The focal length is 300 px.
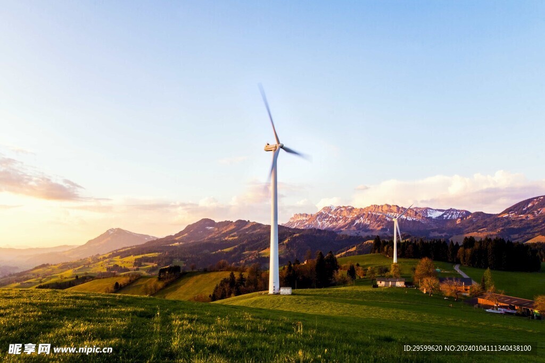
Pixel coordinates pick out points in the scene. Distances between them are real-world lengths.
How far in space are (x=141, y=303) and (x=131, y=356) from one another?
12775mm

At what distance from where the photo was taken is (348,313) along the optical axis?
4712 centimetres

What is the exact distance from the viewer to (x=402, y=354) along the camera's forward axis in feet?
39.2

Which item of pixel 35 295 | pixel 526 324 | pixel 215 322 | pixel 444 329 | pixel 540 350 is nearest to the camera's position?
pixel 215 322

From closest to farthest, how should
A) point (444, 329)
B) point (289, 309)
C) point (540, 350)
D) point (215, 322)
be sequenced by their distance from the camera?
point (215, 322), point (540, 350), point (444, 329), point (289, 309)

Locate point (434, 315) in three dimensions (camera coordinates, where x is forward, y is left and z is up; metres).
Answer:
(53.53, -29.05, -24.04)

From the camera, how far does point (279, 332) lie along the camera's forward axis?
12586mm

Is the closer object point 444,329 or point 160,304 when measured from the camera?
point 160,304

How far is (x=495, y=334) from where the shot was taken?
133 feet

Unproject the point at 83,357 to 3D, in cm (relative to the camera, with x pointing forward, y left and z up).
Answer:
(902, 570, -532)

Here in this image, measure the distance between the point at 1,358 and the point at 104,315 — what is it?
7108mm

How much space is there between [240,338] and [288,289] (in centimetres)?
6547

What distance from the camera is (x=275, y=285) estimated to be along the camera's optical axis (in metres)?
72.5

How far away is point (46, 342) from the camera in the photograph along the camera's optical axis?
10383mm

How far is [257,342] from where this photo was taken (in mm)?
10734

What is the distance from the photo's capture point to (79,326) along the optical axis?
1241 cm

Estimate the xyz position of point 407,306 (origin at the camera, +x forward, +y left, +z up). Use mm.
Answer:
(65062, -29395, -27366)

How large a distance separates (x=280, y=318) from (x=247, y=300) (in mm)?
55051

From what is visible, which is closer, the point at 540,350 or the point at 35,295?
the point at 35,295

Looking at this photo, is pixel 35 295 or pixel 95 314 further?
pixel 35 295

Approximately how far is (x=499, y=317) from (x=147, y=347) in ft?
283

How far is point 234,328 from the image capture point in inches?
516

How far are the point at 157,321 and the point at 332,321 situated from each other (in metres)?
17.3
